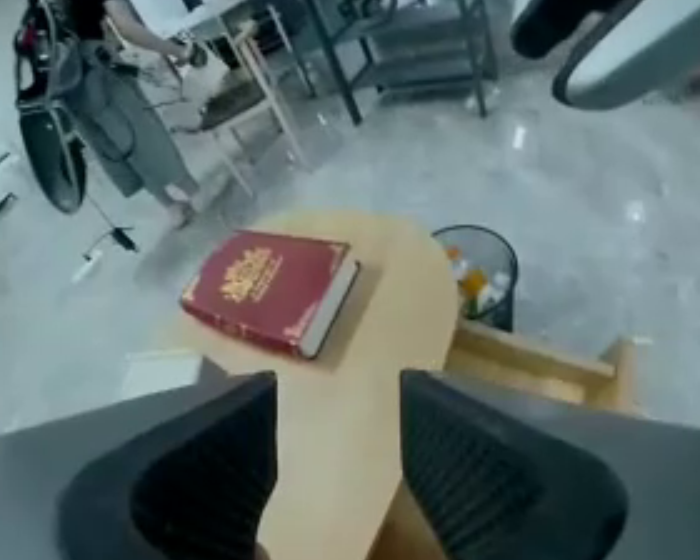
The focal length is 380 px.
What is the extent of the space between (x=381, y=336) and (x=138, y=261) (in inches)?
64.09

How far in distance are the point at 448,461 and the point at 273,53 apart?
2.711m

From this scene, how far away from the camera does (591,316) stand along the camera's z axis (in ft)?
2.767

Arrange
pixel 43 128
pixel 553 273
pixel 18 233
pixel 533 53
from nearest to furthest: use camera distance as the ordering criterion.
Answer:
pixel 533 53 < pixel 553 273 < pixel 43 128 < pixel 18 233

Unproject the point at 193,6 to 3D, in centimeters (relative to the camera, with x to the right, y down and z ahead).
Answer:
(-105.3, -178.7, 195.2)

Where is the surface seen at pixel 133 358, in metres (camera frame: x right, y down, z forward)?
(-0.319, 0.128, 0.525)

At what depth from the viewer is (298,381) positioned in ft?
1.672

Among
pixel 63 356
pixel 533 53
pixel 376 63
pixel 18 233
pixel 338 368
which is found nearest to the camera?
pixel 533 53

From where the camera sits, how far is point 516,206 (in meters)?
1.119

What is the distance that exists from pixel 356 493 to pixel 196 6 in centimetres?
273.5

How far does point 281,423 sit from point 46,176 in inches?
58.90

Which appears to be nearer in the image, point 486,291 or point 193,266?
point 486,291

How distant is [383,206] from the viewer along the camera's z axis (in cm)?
134.0

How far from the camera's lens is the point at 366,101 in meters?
1.894

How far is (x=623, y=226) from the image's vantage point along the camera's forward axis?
92.7 cm

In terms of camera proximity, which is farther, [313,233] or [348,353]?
[313,233]

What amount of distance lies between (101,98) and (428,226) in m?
1.316

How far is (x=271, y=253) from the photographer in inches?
23.90

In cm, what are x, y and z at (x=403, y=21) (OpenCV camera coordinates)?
(25.0, -111.3, 138.1)

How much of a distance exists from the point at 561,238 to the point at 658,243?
0.266 meters

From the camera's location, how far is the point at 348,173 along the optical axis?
5.055 feet

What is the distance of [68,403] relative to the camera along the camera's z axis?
128.0 centimetres

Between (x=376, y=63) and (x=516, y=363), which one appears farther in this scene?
(x=376, y=63)
